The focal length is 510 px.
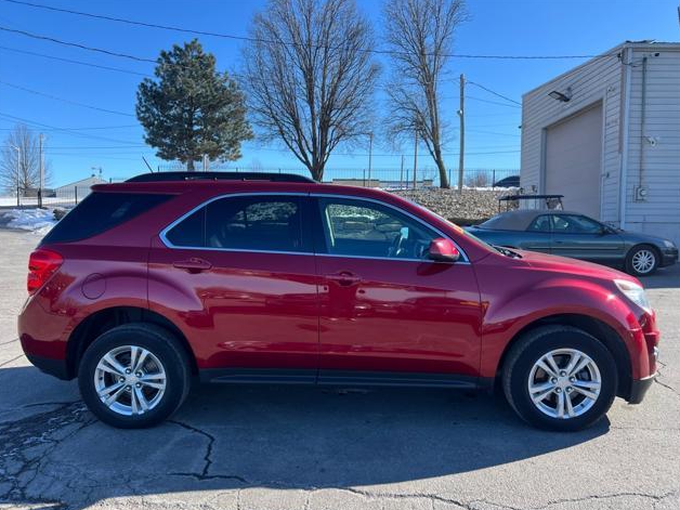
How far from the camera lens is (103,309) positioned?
375cm

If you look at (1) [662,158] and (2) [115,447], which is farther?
(1) [662,158]

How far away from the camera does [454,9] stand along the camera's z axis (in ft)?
114

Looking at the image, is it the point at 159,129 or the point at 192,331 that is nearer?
the point at 192,331

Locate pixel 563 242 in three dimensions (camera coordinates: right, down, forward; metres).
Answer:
(4.78, -0.28, 10.98)

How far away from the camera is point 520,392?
366 centimetres

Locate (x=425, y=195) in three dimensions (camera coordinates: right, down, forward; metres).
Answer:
(4.80, -3.36, 29.00)

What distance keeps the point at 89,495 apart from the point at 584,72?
17670 millimetres

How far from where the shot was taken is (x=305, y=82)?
1080 inches

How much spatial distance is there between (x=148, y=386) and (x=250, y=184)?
1667 mm

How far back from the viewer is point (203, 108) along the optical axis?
2738 cm

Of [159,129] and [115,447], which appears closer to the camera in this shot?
[115,447]

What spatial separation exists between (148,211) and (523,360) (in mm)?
2946

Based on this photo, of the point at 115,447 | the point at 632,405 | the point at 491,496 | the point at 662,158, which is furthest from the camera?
the point at 662,158

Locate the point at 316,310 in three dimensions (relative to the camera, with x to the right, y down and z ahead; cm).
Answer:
(-16, 39, 362)

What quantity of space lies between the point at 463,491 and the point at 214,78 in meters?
28.2

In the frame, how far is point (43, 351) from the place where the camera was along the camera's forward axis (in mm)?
3832

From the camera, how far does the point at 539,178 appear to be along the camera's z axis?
19.7 meters

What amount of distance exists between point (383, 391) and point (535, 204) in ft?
57.5

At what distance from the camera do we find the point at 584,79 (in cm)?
1626

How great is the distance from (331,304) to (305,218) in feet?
2.26

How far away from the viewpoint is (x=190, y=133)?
27.3 meters

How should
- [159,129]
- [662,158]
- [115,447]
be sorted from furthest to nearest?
[159,129], [662,158], [115,447]
